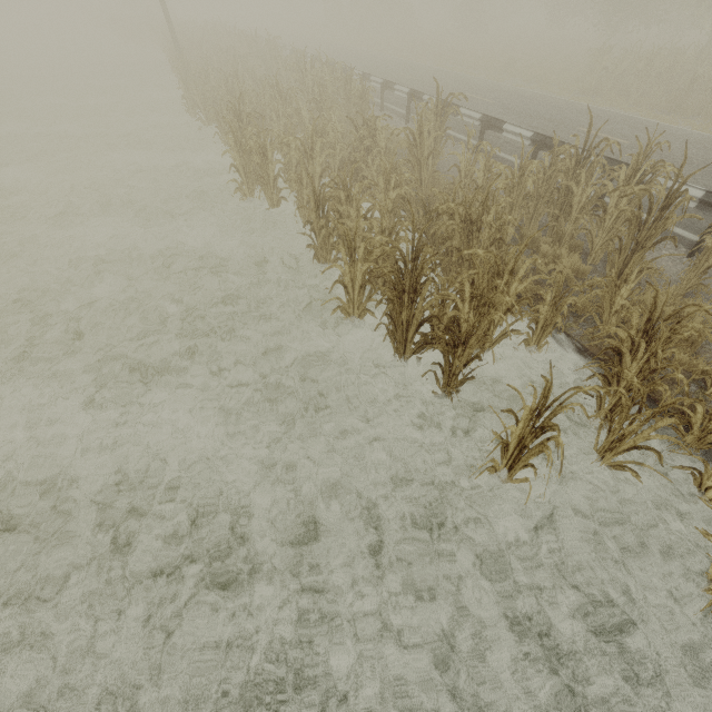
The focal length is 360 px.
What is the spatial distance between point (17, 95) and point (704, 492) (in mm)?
30382

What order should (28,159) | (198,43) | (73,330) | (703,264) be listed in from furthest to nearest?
(198,43) → (28,159) → (73,330) → (703,264)

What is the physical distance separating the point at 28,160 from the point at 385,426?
15.3 meters

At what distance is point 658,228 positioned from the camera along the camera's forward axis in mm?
4566

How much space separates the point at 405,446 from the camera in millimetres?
4379

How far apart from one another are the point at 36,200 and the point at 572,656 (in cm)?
1415

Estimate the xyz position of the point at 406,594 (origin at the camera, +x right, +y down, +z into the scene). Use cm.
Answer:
(47, 223, 333)

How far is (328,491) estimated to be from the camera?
13.2 feet

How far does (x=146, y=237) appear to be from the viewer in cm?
816

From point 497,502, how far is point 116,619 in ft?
12.7

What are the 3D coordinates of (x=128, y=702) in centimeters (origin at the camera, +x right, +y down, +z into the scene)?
(-183, 279, 286)

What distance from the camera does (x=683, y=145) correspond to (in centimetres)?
1011

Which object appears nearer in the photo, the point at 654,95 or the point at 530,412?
the point at 530,412

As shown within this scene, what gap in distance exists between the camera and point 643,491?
155 inches

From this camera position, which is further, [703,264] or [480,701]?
[703,264]

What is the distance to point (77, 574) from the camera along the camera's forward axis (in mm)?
3496

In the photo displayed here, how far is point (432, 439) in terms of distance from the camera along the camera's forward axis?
4434 mm

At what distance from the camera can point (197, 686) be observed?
2.92m

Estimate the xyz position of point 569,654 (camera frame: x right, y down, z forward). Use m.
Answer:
(1.80, 2.52, 3.01)

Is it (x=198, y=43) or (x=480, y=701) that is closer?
(x=480, y=701)

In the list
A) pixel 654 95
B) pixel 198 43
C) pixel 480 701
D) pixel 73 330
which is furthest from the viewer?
pixel 198 43

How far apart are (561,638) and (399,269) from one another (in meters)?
4.34
